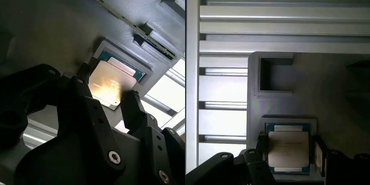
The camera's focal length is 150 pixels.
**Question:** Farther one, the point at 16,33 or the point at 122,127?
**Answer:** point at 122,127

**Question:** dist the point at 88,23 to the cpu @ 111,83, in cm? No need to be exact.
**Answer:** 6

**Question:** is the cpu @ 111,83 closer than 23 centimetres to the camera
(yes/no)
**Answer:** yes

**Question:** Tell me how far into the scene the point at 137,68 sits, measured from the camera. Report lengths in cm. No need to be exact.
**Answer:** 14

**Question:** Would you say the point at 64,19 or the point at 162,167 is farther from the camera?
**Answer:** point at 64,19

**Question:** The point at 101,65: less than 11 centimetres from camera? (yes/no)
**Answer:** no

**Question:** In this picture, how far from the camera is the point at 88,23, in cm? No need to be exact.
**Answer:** 13

